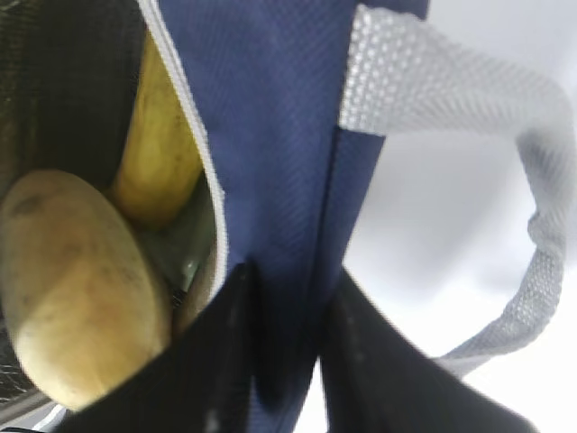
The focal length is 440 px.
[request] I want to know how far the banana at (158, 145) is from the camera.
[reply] 7.5 in
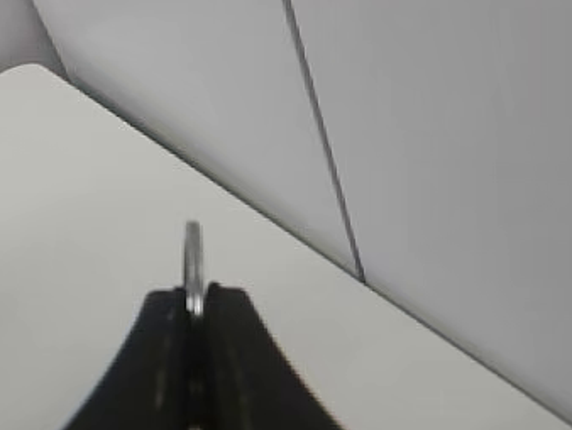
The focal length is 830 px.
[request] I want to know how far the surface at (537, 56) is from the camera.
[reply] 8.6 in
